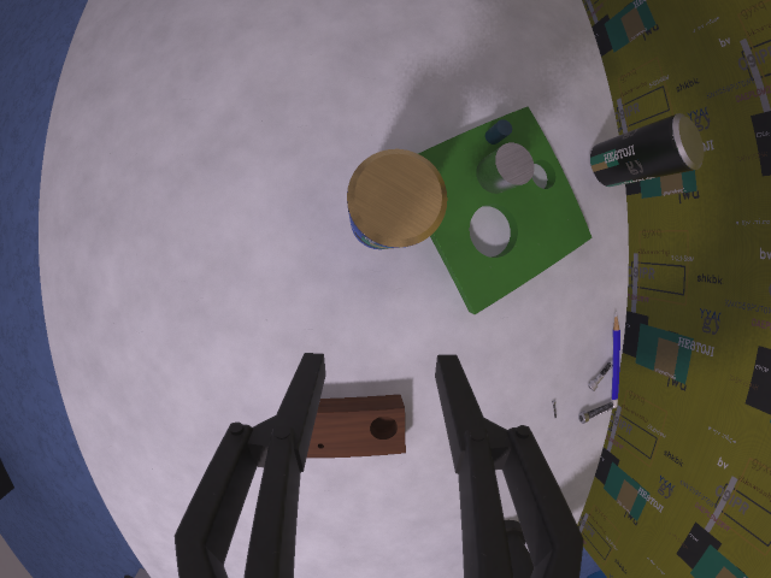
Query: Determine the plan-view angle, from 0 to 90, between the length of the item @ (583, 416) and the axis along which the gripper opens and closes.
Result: 9°
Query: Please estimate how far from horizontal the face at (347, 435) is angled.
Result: 0°
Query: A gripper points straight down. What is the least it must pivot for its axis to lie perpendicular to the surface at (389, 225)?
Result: 0°
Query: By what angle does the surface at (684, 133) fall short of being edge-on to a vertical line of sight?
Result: 89°
